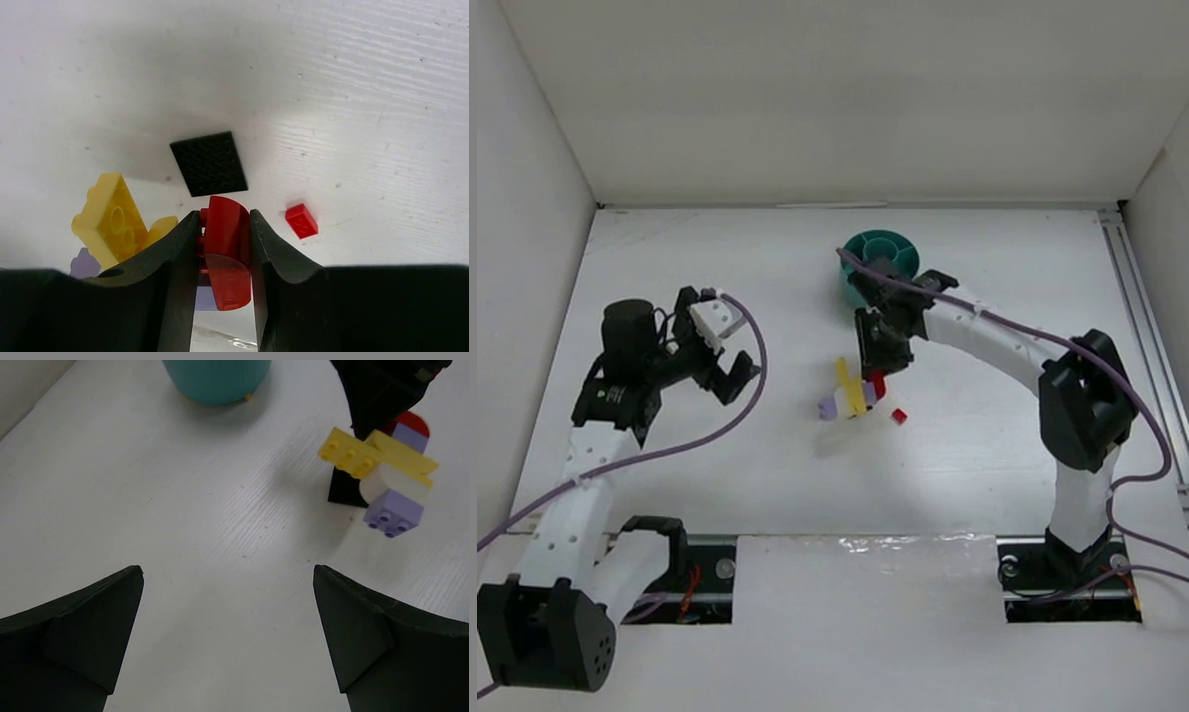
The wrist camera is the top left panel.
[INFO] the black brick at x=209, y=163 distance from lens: 0.213m
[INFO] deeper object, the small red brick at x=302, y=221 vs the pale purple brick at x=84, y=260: The small red brick
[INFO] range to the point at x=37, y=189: 0.270m
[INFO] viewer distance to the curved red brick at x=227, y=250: 0.125m
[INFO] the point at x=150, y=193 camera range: 0.245m
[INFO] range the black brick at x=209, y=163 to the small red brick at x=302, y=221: 0.083m
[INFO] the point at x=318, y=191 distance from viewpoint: 0.212m
